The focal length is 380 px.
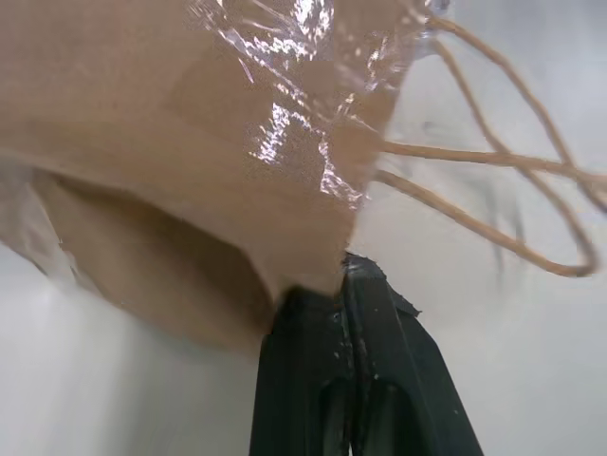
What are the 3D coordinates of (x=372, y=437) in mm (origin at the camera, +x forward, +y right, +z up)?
(61, 11, -34)

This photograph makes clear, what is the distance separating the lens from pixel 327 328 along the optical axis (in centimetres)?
6.6

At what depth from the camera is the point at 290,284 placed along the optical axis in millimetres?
70

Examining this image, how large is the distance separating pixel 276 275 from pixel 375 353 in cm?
2.3

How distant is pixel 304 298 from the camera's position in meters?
0.070

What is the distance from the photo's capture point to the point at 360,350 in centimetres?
6.2

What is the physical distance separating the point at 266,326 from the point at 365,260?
0.025 m

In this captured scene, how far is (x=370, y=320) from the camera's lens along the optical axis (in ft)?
0.219

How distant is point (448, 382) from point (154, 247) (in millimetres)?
64

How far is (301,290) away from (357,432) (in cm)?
2.6

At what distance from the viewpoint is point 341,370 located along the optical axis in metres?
0.060

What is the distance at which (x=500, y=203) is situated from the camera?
15.7 centimetres

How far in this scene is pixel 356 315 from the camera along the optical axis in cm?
6.7

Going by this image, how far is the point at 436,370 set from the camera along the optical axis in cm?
6.3

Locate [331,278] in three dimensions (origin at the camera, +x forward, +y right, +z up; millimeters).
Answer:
(74, 5, -10)

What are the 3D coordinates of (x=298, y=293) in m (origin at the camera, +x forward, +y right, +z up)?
(0.071, -0.001, -0.012)
